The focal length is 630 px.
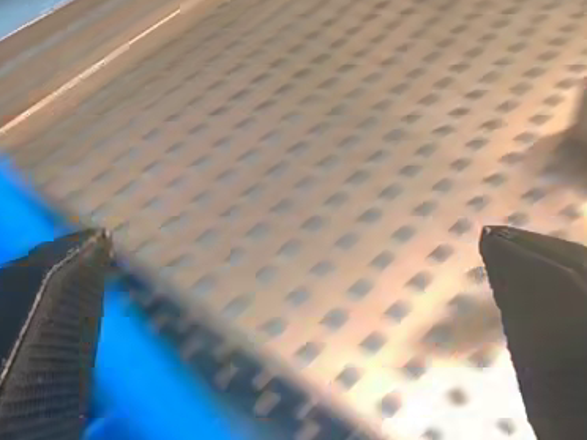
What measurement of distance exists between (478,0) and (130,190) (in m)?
0.22

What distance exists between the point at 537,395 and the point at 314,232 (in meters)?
0.16

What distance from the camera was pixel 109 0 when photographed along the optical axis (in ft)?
1.04

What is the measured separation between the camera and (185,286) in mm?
230

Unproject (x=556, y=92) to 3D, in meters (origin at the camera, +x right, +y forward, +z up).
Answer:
(0.119, 0.291, 0.058)

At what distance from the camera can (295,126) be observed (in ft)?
0.94

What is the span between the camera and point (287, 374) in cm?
20.4

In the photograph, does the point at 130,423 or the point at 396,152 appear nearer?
the point at 130,423

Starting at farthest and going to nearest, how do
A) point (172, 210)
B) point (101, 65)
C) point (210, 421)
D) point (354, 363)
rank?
1. point (101, 65)
2. point (172, 210)
3. point (354, 363)
4. point (210, 421)

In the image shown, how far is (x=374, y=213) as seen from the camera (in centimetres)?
25.0

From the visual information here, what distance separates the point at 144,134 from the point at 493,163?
15.5cm

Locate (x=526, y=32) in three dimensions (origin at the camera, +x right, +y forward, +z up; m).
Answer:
(0.118, 0.323, 0.096)

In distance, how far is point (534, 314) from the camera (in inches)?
3.65

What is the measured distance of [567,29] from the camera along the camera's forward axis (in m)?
0.32

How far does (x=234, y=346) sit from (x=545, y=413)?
0.446 ft

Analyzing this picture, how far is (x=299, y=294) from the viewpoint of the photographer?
0.741 feet

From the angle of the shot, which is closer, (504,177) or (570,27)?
(504,177)

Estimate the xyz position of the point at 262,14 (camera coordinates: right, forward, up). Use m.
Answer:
(-0.018, 0.348, 0.117)

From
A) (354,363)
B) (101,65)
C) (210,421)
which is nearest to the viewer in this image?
(210,421)

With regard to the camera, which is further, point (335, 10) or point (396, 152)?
point (335, 10)

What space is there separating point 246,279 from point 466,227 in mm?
86

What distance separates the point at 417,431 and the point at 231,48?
21.9 centimetres

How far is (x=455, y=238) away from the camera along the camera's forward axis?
0.787 feet
